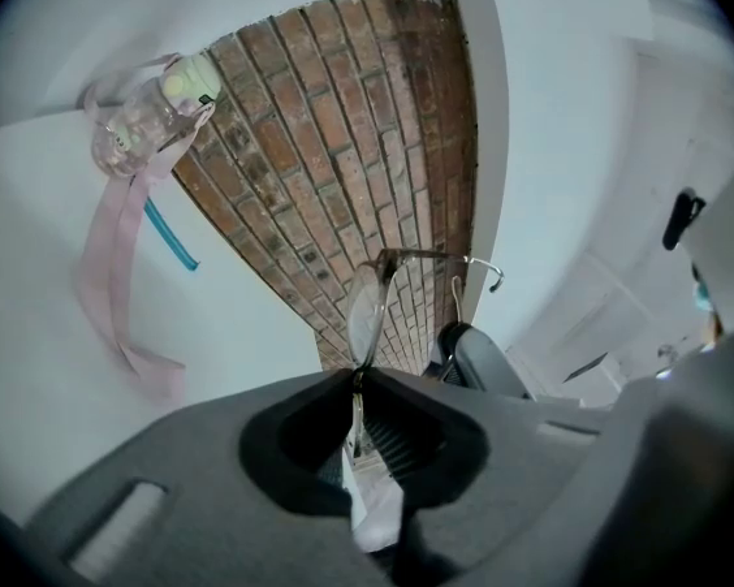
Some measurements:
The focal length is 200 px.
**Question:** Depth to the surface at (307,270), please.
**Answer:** Around 0.536 m.

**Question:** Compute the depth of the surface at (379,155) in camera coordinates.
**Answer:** The surface at (379,155) sits about 0.387 m away.

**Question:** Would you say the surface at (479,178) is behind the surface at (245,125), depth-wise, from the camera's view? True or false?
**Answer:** True.

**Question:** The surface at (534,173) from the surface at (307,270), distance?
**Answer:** About 0.699 m, straight-line.

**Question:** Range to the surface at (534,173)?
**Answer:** 0.388 m, roughly.

